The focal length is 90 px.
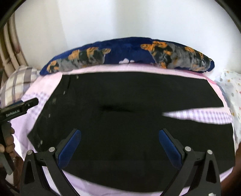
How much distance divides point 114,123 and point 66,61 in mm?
433

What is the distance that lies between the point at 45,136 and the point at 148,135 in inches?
11.81

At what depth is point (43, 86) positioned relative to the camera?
0.380 m

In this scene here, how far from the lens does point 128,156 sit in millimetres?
181

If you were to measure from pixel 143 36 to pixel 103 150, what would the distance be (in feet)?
1.799

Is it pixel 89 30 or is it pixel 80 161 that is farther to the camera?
pixel 89 30

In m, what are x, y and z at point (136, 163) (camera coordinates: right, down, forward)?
(0.035, 0.133, 0.169)

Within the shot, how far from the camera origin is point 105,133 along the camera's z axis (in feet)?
0.720

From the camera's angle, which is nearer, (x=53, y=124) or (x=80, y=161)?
(x=80, y=161)

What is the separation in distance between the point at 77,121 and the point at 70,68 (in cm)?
34.9

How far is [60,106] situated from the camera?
0.267m

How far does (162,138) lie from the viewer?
0.312 ft

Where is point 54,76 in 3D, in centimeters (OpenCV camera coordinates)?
(-39.2, -15.3, 42.9)

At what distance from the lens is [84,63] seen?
0.422m

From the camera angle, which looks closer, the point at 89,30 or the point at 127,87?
the point at 127,87

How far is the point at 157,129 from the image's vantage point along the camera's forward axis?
8.55 inches

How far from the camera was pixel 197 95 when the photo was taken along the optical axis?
0.915 feet
